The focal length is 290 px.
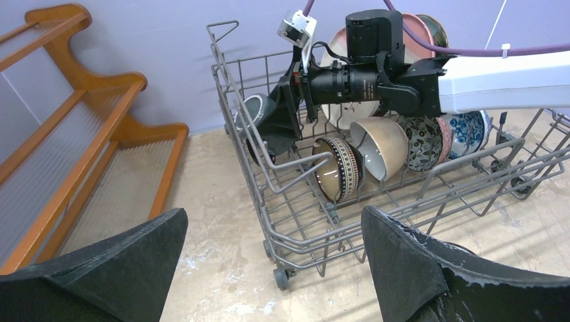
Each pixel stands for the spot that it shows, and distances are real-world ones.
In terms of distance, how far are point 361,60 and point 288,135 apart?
0.15m

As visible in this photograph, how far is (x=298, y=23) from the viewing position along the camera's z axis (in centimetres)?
37.4

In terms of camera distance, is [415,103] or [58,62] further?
[58,62]

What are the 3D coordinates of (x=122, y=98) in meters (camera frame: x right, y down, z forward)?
(-0.315, -0.124, 0.541)

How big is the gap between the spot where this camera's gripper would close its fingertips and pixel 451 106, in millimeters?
294

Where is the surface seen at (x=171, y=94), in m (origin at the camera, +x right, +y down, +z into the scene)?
(-0.267, -0.157, 0.653)

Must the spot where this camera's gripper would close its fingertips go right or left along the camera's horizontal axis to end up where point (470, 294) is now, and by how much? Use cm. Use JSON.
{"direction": "right", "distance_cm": 4.7}

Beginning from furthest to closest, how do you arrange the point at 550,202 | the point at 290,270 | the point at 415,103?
the point at 550,202, the point at 290,270, the point at 415,103

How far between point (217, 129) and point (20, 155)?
37.2 centimetres

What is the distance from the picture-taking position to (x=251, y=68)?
2.224 ft

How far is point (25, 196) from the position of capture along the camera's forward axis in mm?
483

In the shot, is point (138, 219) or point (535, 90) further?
point (138, 219)

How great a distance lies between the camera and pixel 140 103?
2.119ft

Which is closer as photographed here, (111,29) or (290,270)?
(290,270)

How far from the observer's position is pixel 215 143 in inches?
26.64

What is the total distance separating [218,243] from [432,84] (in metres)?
0.40

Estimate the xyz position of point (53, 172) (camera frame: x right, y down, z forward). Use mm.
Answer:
(-463, 17, 560)

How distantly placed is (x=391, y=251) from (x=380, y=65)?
0.31 m

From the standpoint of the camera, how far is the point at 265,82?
2.328 feet

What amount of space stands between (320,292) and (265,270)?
0.09 m

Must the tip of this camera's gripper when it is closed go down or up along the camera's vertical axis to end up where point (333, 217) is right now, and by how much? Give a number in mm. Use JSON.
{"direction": "down", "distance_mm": 63}

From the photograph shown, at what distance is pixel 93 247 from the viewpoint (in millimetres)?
91

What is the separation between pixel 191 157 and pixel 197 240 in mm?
219

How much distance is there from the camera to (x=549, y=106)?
0.29m

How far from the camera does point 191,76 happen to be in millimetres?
641

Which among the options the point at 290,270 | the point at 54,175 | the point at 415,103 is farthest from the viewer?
the point at 54,175

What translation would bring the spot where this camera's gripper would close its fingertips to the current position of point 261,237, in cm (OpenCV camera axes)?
(-4.0, 9.9, 34.0)
